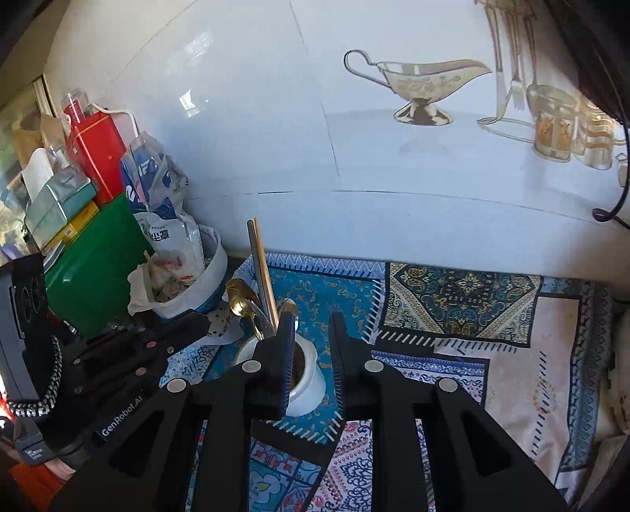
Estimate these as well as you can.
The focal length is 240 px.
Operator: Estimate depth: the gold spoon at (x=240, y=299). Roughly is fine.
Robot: 25 cm
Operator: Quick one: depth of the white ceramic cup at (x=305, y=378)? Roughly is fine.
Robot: 22 cm
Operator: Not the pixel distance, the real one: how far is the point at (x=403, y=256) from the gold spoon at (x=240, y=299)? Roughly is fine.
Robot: 22 cm
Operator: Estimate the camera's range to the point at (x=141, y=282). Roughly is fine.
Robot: 35 cm
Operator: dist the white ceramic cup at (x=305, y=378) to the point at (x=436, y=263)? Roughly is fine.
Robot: 23 cm
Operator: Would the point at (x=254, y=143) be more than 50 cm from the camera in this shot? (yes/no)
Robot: No
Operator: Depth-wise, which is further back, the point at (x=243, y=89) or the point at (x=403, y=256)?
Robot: The point at (x=403, y=256)
